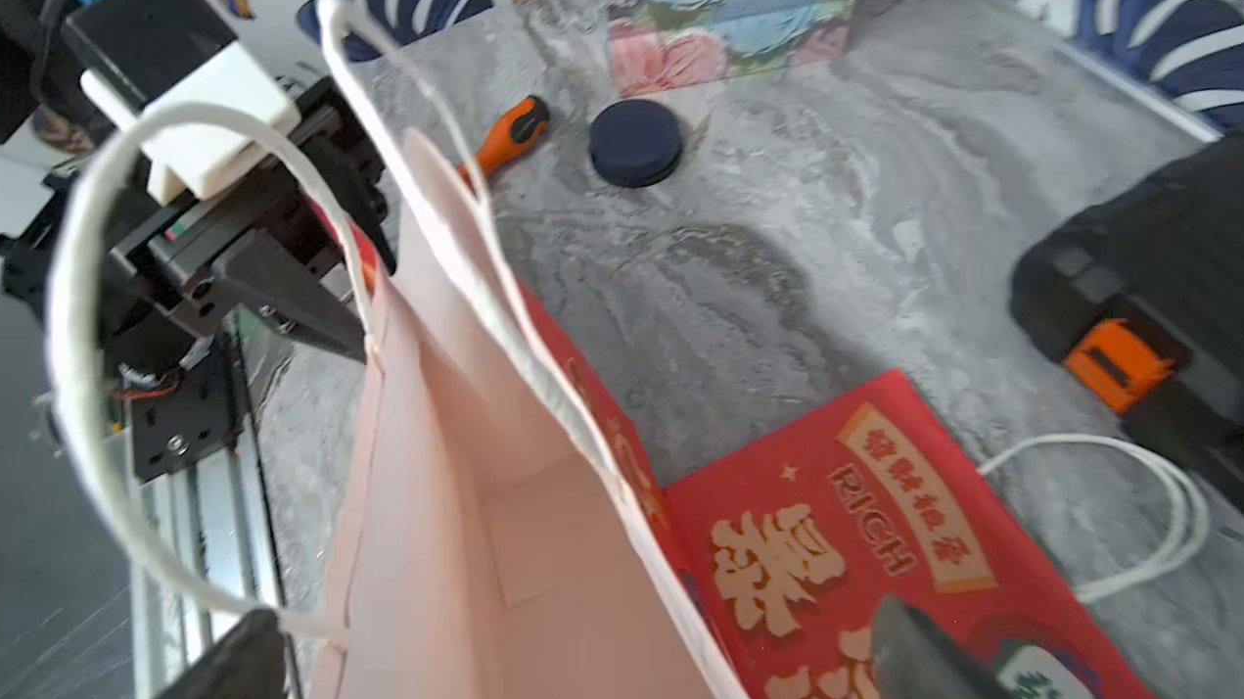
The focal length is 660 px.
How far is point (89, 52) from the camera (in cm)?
18.3
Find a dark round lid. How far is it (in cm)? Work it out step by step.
Pixel: (637, 129)
Edge pixels: (589, 143), (681, 143)
Span in the image = 681 - 589 = 92 px
Actual span ~ 7.8 cm
Distance = focal length * actual span / span in the image = 660 * 7.8 / 92 = 56.0 cm
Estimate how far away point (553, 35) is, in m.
0.69
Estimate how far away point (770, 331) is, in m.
0.46
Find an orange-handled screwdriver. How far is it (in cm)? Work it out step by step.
Pixel: (520, 125)
Edge pixels: (476, 161), (547, 109)
Span in the image = sqrt((547 - 476)**2 + (161 - 109)**2) = 88 px
Actual span ~ 7.9 cm
Distance = focal length * actual span / span in the image = 660 * 7.9 / 88 = 59.2 cm
